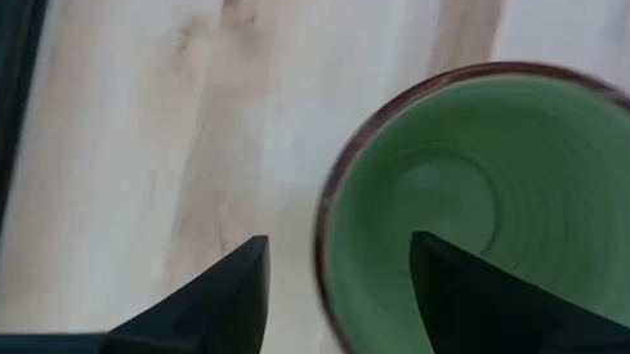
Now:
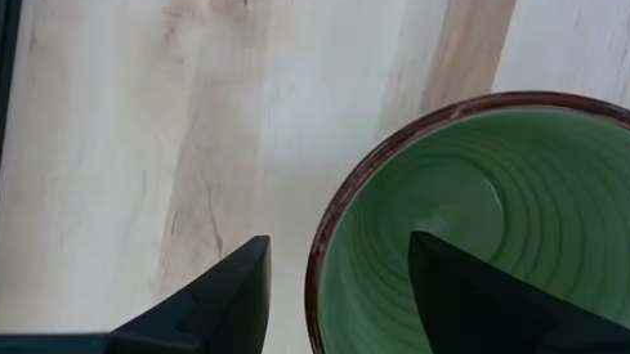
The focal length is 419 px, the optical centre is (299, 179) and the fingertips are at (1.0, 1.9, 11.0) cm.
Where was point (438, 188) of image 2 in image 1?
[432, 186]
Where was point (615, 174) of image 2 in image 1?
[588, 153]
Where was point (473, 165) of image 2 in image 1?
[464, 159]
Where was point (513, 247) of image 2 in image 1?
[503, 244]
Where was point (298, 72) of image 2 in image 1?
[300, 85]
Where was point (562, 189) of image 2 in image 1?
[544, 179]
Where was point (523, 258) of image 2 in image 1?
[512, 253]
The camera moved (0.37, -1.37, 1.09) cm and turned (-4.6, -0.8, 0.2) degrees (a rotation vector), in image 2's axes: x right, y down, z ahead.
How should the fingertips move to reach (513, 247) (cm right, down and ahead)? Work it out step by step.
Same point in image 1: (503, 244)
Lens distortion: small
Corrected for the turn = (503, 244) rotated by (4.6, 0.8, -0.2) degrees = (509, 210)
Disparity in y = 210 - 247 = -37 px
Pixels from centre = 210 - 179 = 31 px
Depth = (focal length * move down - pixels from centre * move ahead) / disparity = (419 * (-1.37) - 31 * 1.09) / (-37) = (-574.03 - 33.79) / (-37) = -607.82 / (-37) = 16.4 cm
Right of the camera = (x - centre x) * depth / focal length = (513 - 299) * 16.4 / 419 = 8.4 cm
Down from the camera = (y - centre y) * depth / focal length = (247 - 179) * 16.4 / 419 = 2.7 cm
Offset = (right, down, depth) - fingertips = (8.4, 2.7, 16.4) - (1.0, 1.9, 11.0) = (7.4, 0.8, 5.4) cm
Would the fingertips close on that exact spot? no
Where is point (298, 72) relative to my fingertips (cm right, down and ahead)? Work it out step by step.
Same point in image 1: (300, 85)
Lens distortion: small
Corrected for the turn = (300, 85) rotated by (4.6, 0.8, -0.2) degrees = (306, 49)
Disparity in y = 49 - 72 = -23 px
Pixels from centre = 49 - 179 = -130 px
Depth = (focal length * move down - pixels from centre * move ahead) / disparity = (419 * (-1.37) - (-130) * 1.09) / (-23) = (-574.03 - (-141.7)) / (-23) = -432.33 / (-23) = 18.8 cm
Right of the camera = (x - centre x) * depth / focal length = (298 - 299) * 18.8 / 419 = 0.0 cm
Down from the camera = (y - centre y) * depth / focal length = (72 - 179) * 18.8 / 419 = -4.8 cm
Offset = (right, down, depth) - fingertips = (0.0, -4.8, 18.8) - (1.0, 1.9, 11.0) = (-1.0, -6.7, 7.8) cm
Would the fingertips close on that exact spot? no
